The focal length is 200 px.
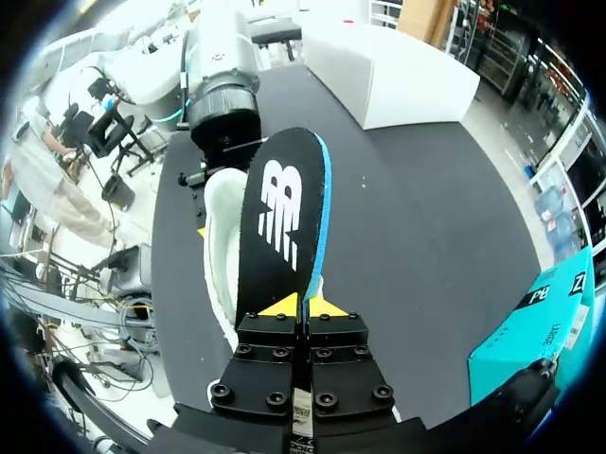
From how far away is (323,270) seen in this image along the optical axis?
0.752 ft

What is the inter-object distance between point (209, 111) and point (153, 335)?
1.10 metres

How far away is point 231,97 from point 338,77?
0.965 feet

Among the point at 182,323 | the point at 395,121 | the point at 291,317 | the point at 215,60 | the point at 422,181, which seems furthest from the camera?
the point at 395,121

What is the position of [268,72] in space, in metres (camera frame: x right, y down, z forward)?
(-0.106, -0.455, 0.477)

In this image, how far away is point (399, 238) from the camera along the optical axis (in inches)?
9.38

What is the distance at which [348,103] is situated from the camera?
1.100ft

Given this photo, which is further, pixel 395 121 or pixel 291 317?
pixel 395 121

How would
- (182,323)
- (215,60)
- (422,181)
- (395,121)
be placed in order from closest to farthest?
(215,60) < (182,323) < (422,181) < (395,121)

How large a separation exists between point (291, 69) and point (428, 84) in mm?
408

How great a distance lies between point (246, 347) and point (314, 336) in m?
0.03

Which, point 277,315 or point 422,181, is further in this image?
point 422,181

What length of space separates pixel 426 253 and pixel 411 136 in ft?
0.75

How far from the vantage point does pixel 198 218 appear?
203mm

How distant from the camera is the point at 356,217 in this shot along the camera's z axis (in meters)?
0.26

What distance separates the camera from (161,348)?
7.42 inches

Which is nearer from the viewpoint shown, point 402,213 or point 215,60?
point 215,60

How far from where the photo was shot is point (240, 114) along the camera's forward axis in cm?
14.6

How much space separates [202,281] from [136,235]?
145.0 cm

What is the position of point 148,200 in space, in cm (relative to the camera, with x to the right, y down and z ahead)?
(-126.1, -17.5, 126.8)

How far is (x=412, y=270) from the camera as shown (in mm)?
219

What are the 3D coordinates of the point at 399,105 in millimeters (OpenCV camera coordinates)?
(170, -208, 283)

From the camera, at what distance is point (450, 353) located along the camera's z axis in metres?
0.16
